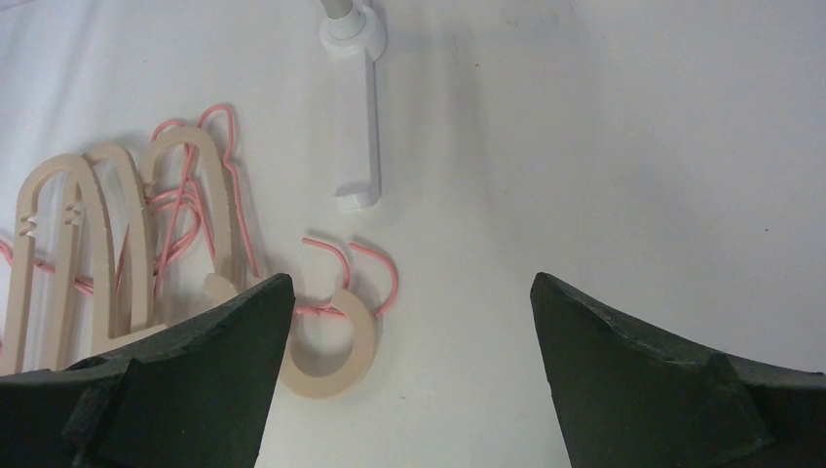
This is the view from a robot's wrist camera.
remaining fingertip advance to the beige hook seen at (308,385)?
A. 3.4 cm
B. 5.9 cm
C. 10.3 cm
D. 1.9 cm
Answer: D. 1.9 cm
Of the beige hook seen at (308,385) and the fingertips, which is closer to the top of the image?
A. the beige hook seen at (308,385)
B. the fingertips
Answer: B. the fingertips
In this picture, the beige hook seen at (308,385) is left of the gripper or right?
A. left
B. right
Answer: A. left
